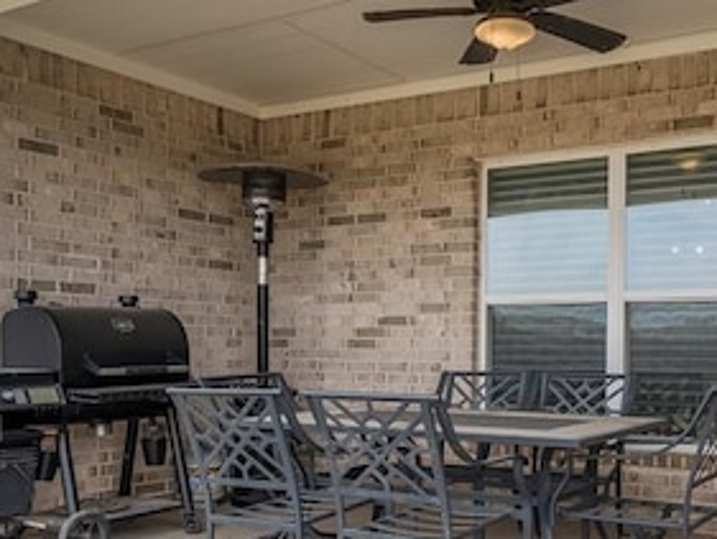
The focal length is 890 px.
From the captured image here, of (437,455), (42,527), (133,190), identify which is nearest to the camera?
(437,455)

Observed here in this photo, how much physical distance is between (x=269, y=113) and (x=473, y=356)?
2383 mm

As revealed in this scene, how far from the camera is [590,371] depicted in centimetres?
521

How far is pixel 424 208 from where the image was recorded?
5.89 meters

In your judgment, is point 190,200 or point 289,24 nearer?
point 289,24

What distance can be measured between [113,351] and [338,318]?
174 cm

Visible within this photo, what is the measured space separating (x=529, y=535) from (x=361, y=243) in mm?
3180

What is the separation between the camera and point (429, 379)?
227 inches

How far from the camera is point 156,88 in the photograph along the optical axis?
237 inches

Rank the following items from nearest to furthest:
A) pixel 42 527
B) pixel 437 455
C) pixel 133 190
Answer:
pixel 437 455
pixel 42 527
pixel 133 190

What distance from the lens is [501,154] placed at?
18.6 feet

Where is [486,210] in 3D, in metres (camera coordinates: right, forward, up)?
(0.84, 5.78, 0.37)

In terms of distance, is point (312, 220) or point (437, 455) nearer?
point (437, 455)

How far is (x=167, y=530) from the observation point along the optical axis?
5.06m

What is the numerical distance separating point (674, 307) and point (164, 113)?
11.3 feet

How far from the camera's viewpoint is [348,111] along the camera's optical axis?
632 cm

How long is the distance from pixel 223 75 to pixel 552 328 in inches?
105

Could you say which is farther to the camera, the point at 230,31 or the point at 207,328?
the point at 207,328

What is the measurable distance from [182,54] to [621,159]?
2.69 metres

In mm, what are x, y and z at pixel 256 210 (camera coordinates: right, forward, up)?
(-652, 6083, 368)

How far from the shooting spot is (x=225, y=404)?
11.3 feet

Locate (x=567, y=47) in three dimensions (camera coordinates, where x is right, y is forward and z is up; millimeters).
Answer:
(1216, 5175, 1264)

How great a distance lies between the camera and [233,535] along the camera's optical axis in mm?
4956
